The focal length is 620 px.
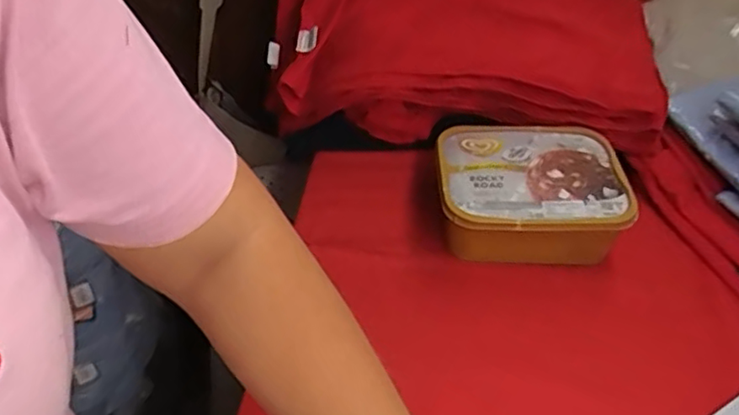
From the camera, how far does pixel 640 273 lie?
0.679 m

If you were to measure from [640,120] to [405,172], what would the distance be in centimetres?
29.0

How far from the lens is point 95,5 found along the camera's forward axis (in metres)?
0.262

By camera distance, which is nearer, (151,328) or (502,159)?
(502,159)

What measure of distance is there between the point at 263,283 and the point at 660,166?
22.68 inches

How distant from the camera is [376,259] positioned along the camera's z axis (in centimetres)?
66.2

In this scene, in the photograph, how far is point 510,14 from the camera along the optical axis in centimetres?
82.7

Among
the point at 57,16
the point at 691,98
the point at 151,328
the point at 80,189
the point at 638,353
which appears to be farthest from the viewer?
the point at 151,328

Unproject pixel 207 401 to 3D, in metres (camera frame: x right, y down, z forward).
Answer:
(-0.315, 0.376, 1.200)

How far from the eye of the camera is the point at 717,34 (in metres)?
0.856

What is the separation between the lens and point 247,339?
353mm

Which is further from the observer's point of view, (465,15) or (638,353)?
(465,15)

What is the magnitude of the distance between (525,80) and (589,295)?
27.2 cm

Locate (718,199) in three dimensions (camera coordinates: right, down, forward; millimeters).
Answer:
(402, -10, 715)

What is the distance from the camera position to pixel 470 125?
732 millimetres

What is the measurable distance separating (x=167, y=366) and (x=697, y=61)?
1064 millimetres

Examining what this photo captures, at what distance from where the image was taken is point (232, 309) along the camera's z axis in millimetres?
351

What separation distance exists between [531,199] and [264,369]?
393 mm

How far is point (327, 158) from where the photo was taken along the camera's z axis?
785 mm

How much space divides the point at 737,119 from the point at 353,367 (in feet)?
1.937

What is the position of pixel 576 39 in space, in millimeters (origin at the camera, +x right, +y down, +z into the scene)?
(271, -220, 809)

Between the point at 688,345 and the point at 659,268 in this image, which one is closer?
the point at 688,345

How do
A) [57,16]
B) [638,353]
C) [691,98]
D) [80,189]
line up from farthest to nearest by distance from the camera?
[691,98] > [638,353] > [80,189] > [57,16]
